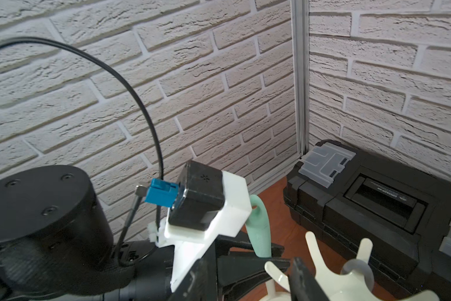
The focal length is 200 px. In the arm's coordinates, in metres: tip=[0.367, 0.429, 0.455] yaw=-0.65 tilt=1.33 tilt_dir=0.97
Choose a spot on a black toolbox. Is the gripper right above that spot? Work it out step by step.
Black toolbox: at (404, 212)
Spot straight below the gripper: below the image
Gap right in the image ≈ 0.244 m
Gap up in the image ≈ 0.182 m
Image right, in the arm's axes = (cos(yaw), sin(yaw)) = (cos(-0.65), sin(-0.65)) = (0.796, -0.605)
Image up, in the arm's axes = (-sin(yaw), cos(yaw)) = (0.605, 0.796)
Move = gap right · image right + gap up · image up = 0.244 · (0.796, -0.605) + 0.182 · (0.605, 0.796) = (0.304, -0.003) m
New position = tip + move = (0.367, 0.429) + (0.304, -0.003) = (0.671, 0.426) m
Distance to move = √(0.304² + (-0.003)²) = 0.304 m
Lined up (within 0.02 m)? 0.304 ≥ 0.02, so no
